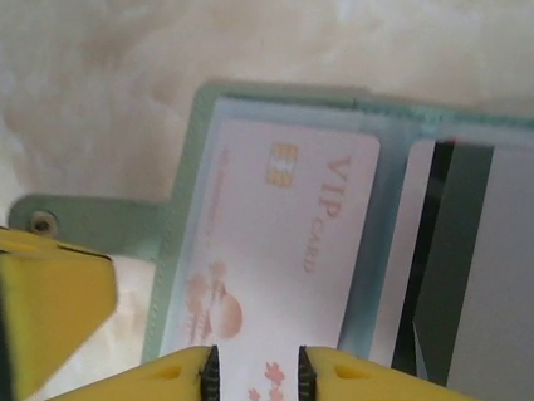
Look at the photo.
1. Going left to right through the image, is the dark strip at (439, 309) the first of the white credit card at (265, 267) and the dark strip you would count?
no
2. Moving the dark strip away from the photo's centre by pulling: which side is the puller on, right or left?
right
